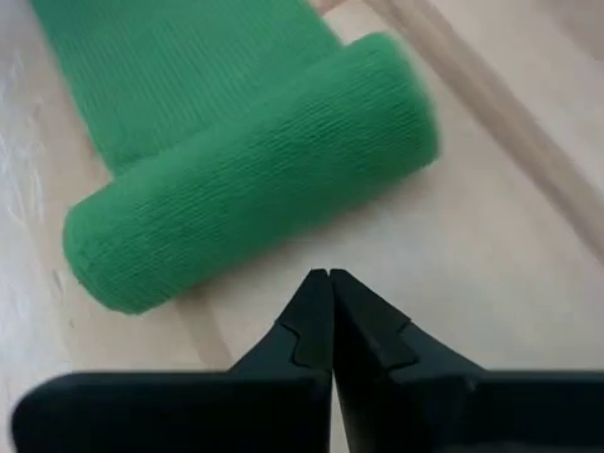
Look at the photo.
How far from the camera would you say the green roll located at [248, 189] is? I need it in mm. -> Approximately 110 mm
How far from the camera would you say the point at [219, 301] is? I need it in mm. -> Approximately 136 mm
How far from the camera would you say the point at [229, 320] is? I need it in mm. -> Approximately 134 mm
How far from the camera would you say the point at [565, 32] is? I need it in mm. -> Approximately 135 mm
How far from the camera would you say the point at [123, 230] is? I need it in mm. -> Approximately 109 mm
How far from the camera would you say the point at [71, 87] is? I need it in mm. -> Approximately 170 mm
